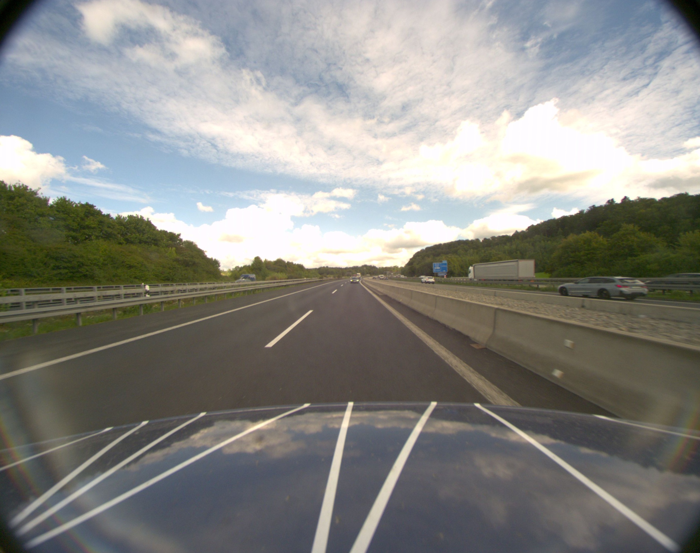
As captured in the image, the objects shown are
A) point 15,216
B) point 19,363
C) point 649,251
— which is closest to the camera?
point 19,363

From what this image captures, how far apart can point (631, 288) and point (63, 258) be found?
1916 inches

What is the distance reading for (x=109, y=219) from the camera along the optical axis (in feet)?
127

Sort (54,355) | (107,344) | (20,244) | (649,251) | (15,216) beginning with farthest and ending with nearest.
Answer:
1. (649,251)
2. (15,216)
3. (20,244)
4. (107,344)
5. (54,355)

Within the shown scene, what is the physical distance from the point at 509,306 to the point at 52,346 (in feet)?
41.4

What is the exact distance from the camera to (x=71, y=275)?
89.3 feet

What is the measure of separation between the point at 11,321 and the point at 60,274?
2888 cm

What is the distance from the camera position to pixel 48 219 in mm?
29761

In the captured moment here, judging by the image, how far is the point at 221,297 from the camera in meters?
21.5

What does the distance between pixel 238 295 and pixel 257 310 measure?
10.6 m

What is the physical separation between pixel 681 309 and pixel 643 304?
1925 mm

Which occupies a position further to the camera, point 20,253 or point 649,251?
point 649,251

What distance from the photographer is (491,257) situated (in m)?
74.9

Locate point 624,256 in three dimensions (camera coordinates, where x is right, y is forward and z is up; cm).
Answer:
(3927, 3529, 329)

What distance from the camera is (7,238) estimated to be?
2423 centimetres

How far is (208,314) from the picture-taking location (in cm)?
1175

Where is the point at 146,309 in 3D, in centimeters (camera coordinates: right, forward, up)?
(-1081, 1296, -160)

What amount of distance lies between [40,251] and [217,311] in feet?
89.6

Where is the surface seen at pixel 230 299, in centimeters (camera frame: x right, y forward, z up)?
(-992, 2017, -167)

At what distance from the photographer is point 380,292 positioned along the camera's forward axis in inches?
942

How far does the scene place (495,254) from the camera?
251 feet

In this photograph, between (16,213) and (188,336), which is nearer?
(188,336)

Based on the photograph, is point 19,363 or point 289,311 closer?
point 19,363
